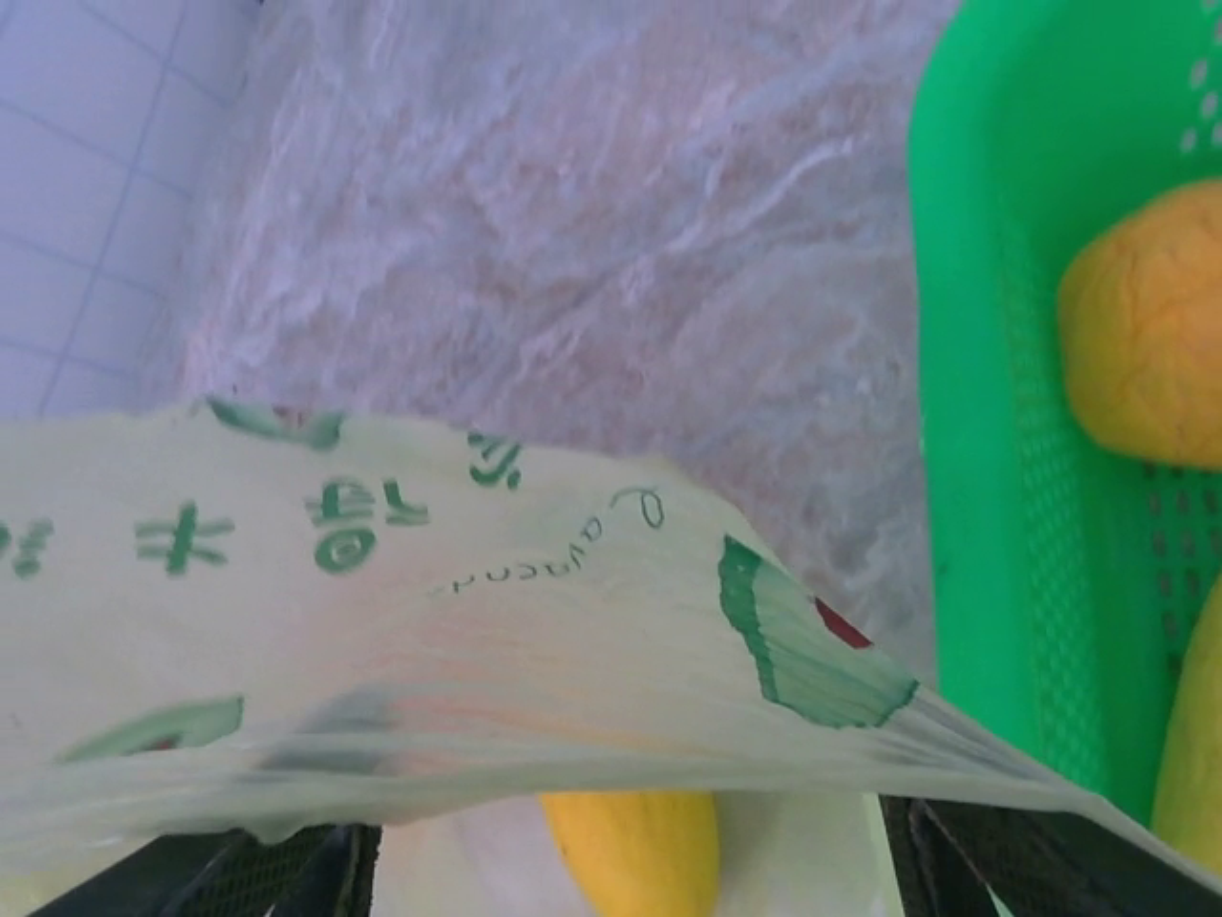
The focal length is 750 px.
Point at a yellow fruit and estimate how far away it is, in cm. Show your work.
Pixel: (631, 851)
Opposite edges: (562, 853), (718, 853)
Size in pixels = 718 - 562 = 156 px
Real size ≈ 5.0 cm
Depth = focal length × real size / size in pixels = 750 × 5.0 / 156 = 24.0 cm
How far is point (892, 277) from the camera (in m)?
0.276
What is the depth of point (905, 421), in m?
0.263
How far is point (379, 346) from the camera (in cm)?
41.4
